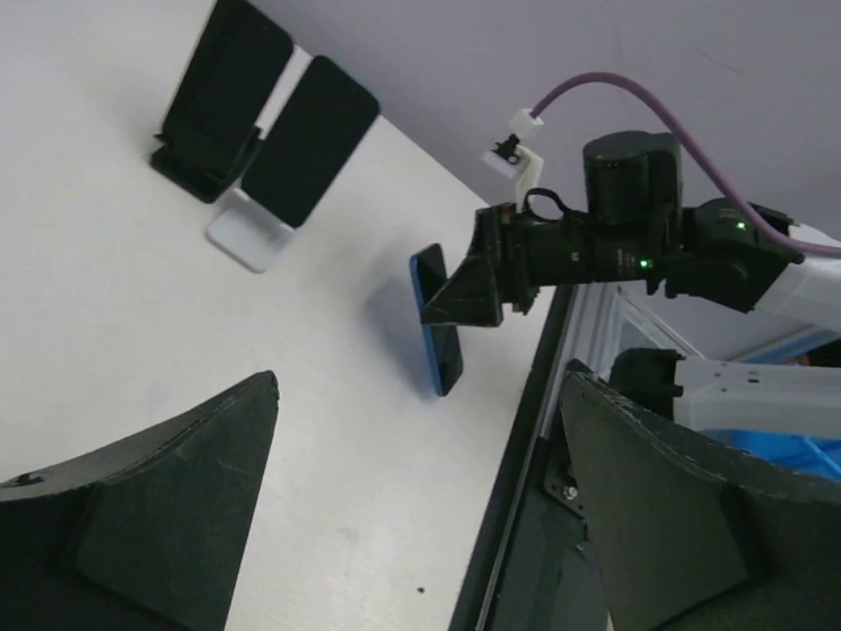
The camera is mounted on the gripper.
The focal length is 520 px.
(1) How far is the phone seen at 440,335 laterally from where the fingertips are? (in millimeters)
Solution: right: 18 millimeters
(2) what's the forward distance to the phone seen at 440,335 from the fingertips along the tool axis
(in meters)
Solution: 0.232 meters
